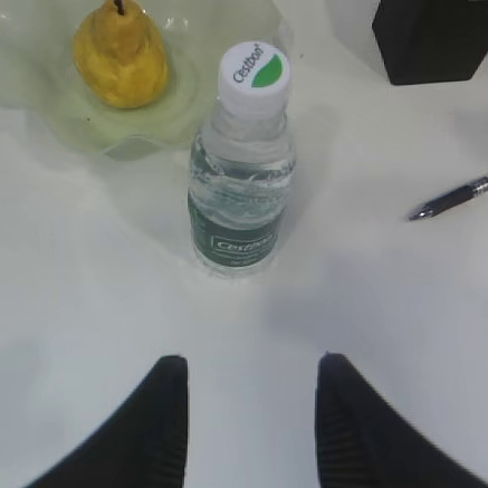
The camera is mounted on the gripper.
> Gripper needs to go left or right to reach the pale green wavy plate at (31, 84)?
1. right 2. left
2
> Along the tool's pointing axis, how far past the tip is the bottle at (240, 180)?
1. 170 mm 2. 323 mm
1
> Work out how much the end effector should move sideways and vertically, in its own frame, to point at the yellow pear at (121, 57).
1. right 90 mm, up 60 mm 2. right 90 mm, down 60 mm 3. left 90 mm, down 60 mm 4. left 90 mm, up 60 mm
4
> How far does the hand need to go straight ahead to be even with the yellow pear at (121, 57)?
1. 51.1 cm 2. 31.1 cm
2
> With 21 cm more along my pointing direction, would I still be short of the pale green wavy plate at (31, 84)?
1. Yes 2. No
1
